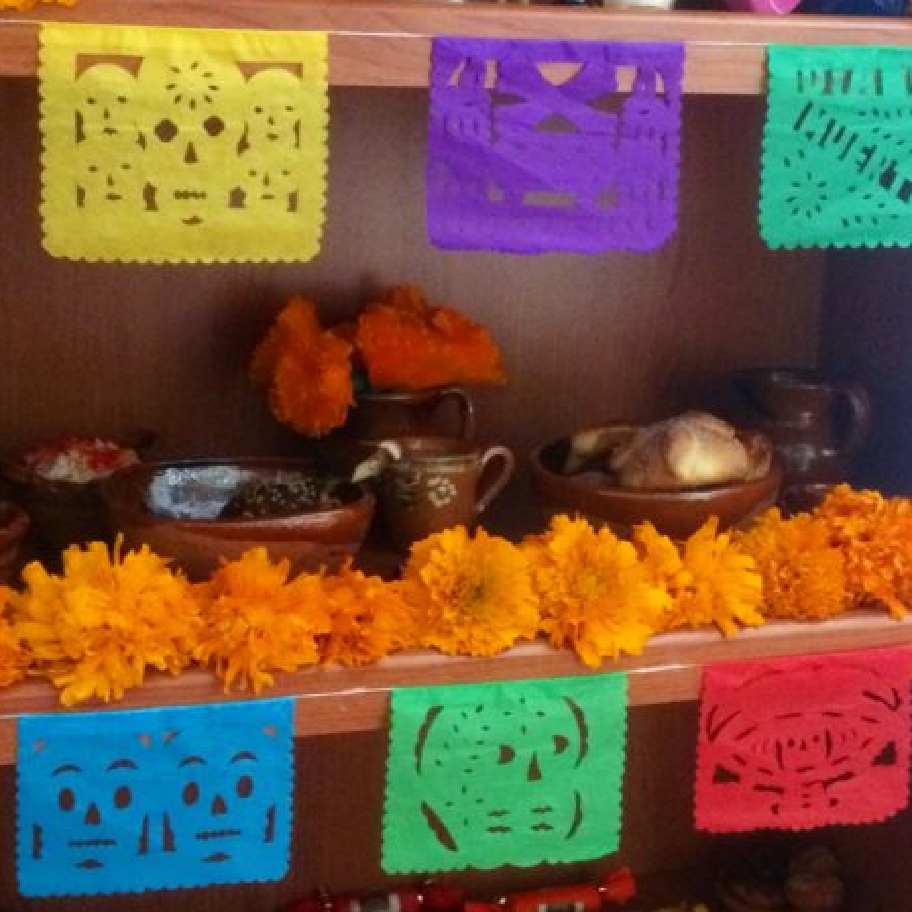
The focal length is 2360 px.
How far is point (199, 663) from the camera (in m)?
1.246
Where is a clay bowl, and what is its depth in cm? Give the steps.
Pixel: (258, 504)
Endpoints: (109, 506), (374, 515)
Size in pixels = √((374 − 109)² + (515 − 506)²) = 265 px
Actual size ≈ 14.8 cm
Depth = focal length × actual size / size in pixels = 2360 × 14.8 / 265 = 131.8 cm
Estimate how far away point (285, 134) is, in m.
1.177
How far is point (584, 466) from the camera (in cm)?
144.0
